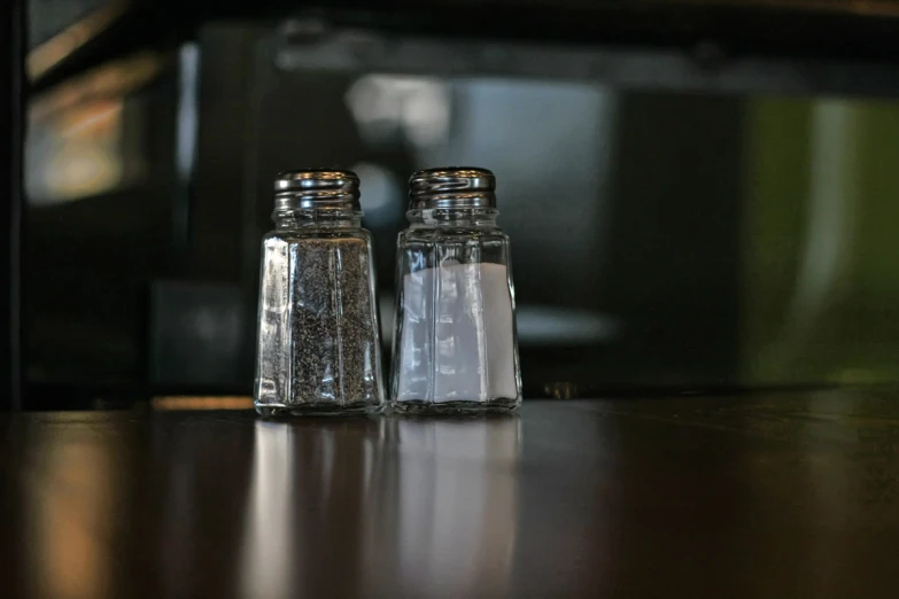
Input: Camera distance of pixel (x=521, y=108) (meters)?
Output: 0.765
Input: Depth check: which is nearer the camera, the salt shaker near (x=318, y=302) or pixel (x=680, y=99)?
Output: salt shaker near (x=318, y=302)
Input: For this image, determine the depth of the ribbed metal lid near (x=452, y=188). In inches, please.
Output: 25.6
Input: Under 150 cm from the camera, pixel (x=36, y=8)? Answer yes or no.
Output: yes
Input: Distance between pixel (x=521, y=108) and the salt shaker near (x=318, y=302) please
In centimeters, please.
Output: 19.0
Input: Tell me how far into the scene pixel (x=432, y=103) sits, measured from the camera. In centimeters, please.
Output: 75.3
